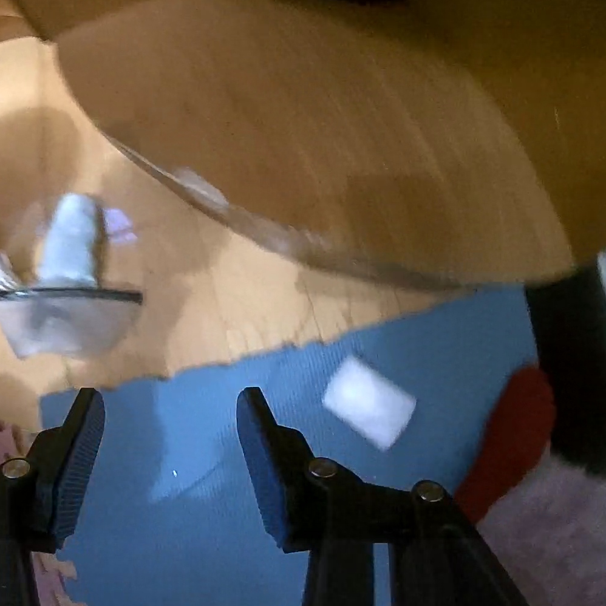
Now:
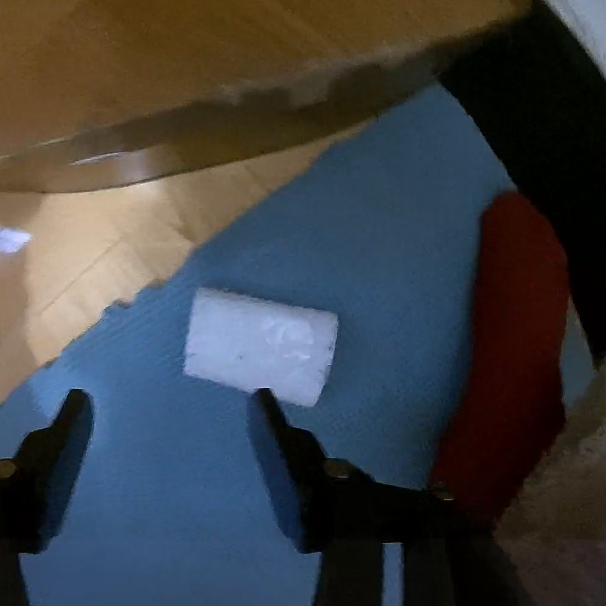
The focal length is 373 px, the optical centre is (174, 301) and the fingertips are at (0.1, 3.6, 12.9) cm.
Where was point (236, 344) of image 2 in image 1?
[359, 396]
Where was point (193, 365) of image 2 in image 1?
[330, 399]
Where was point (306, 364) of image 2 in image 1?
[391, 423]
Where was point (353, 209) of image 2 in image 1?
[444, 343]
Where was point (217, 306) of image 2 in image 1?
[356, 369]
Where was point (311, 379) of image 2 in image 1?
[391, 433]
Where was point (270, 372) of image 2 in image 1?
[371, 420]
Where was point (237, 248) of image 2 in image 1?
[375, 340]
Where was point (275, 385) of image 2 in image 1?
[371, 429]
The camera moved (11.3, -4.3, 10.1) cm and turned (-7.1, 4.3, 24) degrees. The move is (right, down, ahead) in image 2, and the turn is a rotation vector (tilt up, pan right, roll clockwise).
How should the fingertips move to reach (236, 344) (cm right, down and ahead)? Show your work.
Same point in image 1: (359, 396)
Lens distortion: too large to triangulate
Estimated depth: about 18.6 cm
Right of the camera = (x - centre x) * depth / focal length = (236 - 174) * 18.6 / 373 = 3.1 cm
Down from the camera = (y - centre y) * depth / focal length = (344 - 301) * 18.6 / 373 = 2.1 cm
From the fingertips = (right, down, depth) - fingertips = (3.1, 2.1, 18.6) - (0.1, 3.6, 12.9) = (3.0, -1.5, 5.7) cm
Between the fingers? no
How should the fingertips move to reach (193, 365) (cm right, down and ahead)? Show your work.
Same point in image 1: (330, 399)
Lens distortion: too large to triangulate
Estimated depth: about 19.5 cm
Right of the camera = (x - centre x) * depth / focal length = (193 - 174) * 19.5 / 373 = 1.0 cm
Down from the camera = (y - centre y) * depth / focal length = (365 - 301) * 19.5 / 373 = 3.3 cm
From the fingertips = (right, down, depth) - fingertips = (1.0, 3.3, 19.5) - (0.1, 3.6, 12.9) = (0.9, -0.3, 6.6) cm
Between the fingers? no
